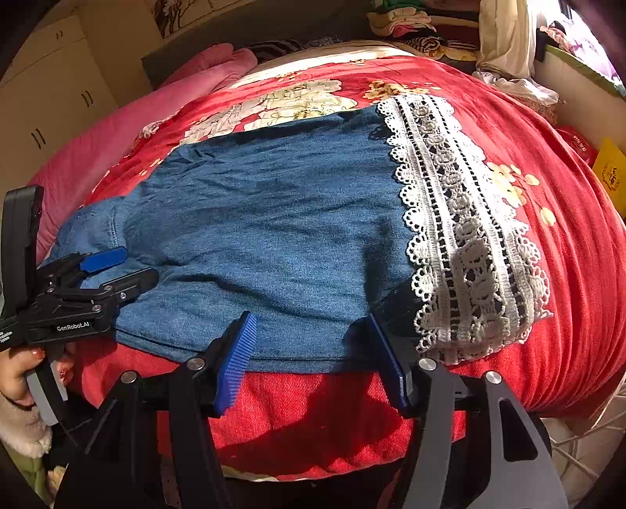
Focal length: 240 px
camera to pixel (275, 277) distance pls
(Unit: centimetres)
Somewhere near 12.4 centimetres.
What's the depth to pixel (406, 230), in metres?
Maybe 0.121 metres.
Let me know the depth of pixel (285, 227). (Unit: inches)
It's 5.6 inches away.
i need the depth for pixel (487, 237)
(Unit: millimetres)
Estimated at 93 millimetres.
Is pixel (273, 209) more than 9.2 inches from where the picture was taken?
Nope.
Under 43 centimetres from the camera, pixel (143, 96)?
Nope.
